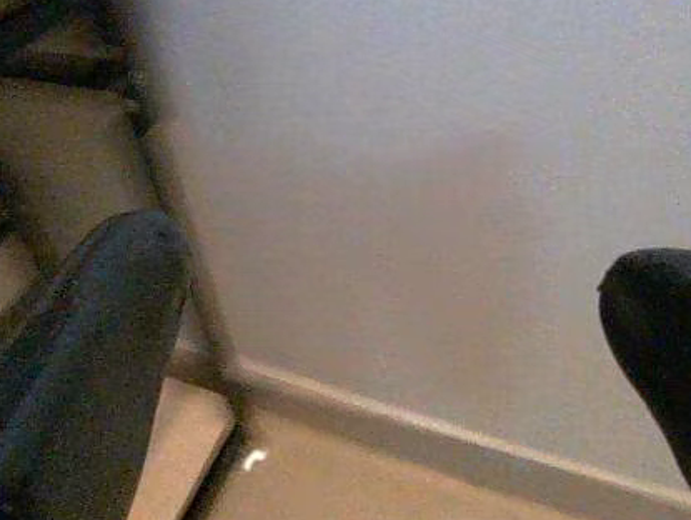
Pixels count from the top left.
Which would the camera see as farther away: pixel <653, 7> or pixel <124, 409>? Answer in a sentence.
Seen from the camera, of pixel <653, 7> and pixel <124, 409> the further one is pixel <653, 7>.
Depth of pixel <355, 517> minus depth of pixel <175, 269>? Answer in a sentence.
From the camera, pixel <355, 517> is more distant than pixel <175, 269> by 750 mm.
At what distance from the camera does pixel <287, 469> appear? Answer in a sentence.
The camera's distance to pixel <287, 469> comes out to 888 mm.
I'd like the distance from the camera to pixel <89, 347>. Answer in a sentence.
By my estimate, pixel <89, 347> is 69 mm from the camera.
For this image, determine the depth of pixel <237, 410>. Answer in a sentence.
The camera's distance to pixel <237, 410> comes out to 892 mm.
What distance separates pixel <237, 410> from pixel <653, 7>? Answer in a sentence.
The segment joining pixel <237, 410> and pixel <653, 7> has a length of 695 mm.
